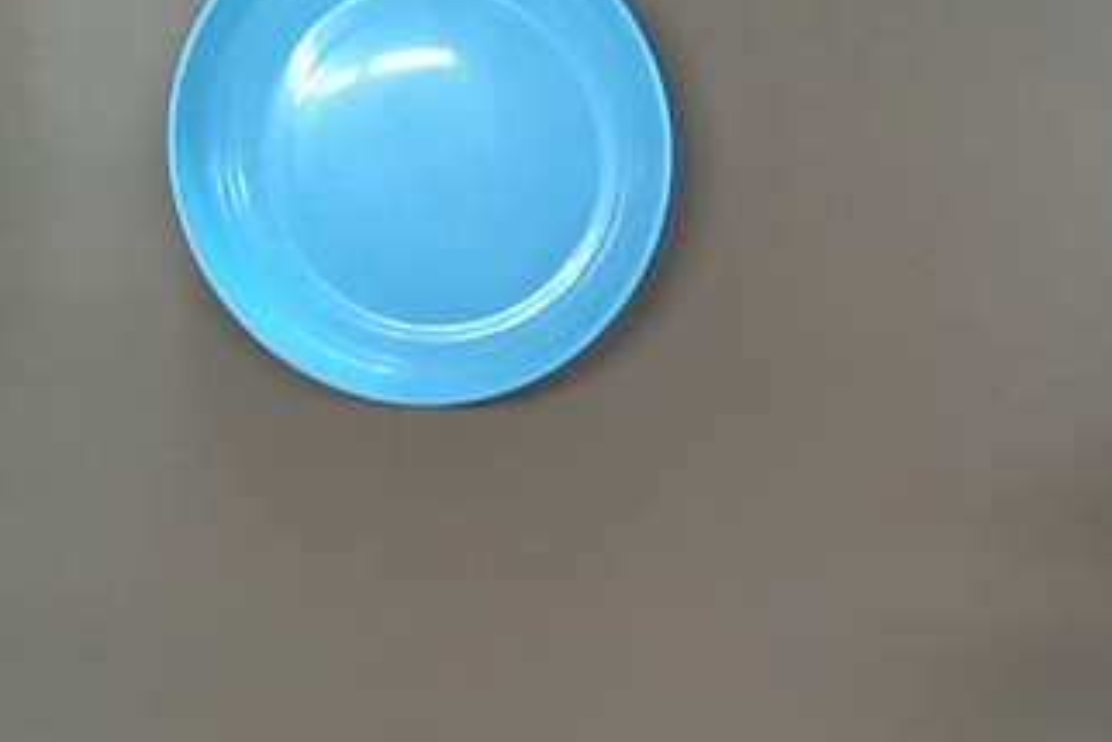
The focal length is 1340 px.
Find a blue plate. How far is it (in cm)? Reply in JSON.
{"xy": [419, 105], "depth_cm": 53.8}
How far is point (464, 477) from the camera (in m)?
0.568
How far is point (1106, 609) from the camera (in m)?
0.570
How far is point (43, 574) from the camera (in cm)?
58.1
